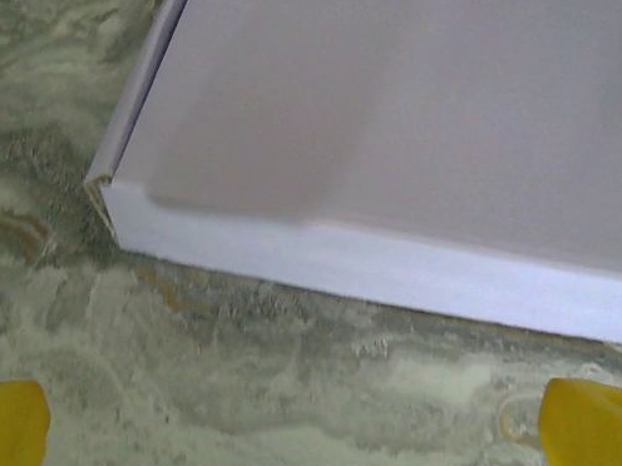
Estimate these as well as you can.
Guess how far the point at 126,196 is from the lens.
About 0.135 m
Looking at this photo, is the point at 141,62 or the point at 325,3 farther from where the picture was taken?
The point at 325,3
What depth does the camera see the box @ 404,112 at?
About 0.157 m
